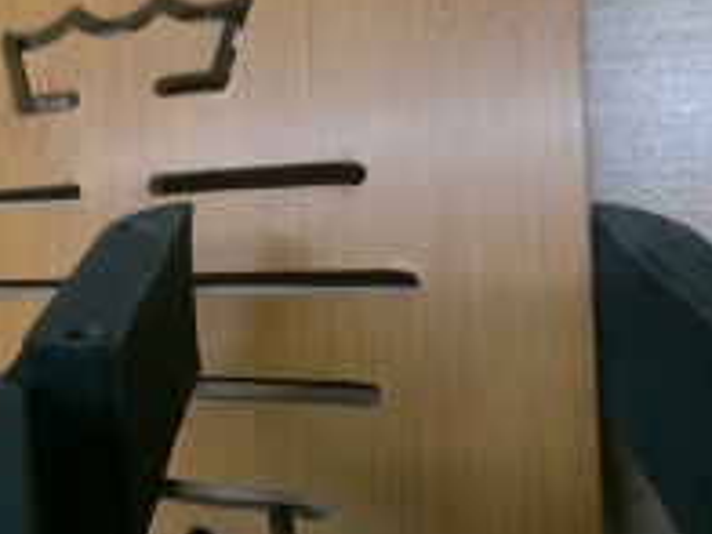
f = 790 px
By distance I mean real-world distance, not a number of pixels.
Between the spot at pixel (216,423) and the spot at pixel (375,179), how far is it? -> They're about 3.7 cm apart.
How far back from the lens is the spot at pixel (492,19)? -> 9.2 cm or so.
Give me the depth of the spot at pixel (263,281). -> Depth: 10.1 cm.
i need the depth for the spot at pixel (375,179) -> Roughly 9.6 cm.
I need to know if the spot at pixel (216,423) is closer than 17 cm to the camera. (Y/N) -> Y.
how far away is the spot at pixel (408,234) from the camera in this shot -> Depth: 9.5 cm.
